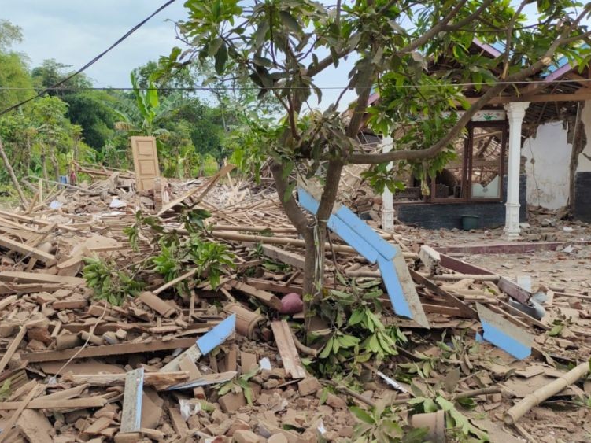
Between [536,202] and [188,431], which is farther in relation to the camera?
[536,202]

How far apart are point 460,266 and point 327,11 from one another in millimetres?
4340

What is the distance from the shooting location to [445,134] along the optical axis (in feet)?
15.5

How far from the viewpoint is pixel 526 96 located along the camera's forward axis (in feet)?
35.2

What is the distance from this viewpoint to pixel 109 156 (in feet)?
67.2

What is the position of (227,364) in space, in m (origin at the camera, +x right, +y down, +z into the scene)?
(-0.57, 1.18, 3.97)

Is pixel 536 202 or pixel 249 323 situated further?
pixel 536 202

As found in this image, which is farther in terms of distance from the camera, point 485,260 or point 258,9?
point 485,260

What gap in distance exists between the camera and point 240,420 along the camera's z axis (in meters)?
3.34

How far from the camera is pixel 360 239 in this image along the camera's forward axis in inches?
186

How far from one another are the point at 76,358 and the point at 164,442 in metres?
1.16

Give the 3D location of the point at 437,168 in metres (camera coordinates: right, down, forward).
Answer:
(1.38, -0.51, 4.78)

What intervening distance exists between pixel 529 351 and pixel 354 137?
247 cm

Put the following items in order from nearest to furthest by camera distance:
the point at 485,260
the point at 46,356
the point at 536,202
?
1. the point at 46,356
2. the point at 485,260
3. the point at 536,202

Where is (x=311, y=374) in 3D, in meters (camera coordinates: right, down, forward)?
(0.13, 1.29, 4.10)

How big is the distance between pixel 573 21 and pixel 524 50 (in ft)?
1.34

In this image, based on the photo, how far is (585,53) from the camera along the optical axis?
4.29 m

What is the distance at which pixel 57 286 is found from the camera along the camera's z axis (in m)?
4.77

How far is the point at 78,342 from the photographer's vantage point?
3.85 meters

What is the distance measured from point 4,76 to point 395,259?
26.7 meters

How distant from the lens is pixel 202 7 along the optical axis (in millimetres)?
3075

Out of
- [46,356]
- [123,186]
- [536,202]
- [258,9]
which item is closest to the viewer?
[258,9]

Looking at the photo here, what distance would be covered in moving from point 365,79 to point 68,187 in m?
10.6
